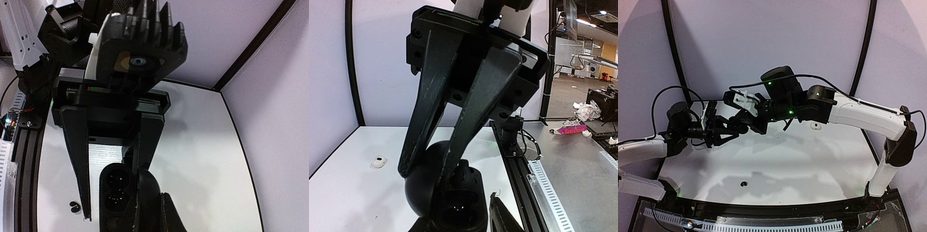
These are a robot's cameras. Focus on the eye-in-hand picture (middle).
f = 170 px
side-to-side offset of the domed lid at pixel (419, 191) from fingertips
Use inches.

left: 0.8in

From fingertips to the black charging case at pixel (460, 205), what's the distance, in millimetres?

about 26mm

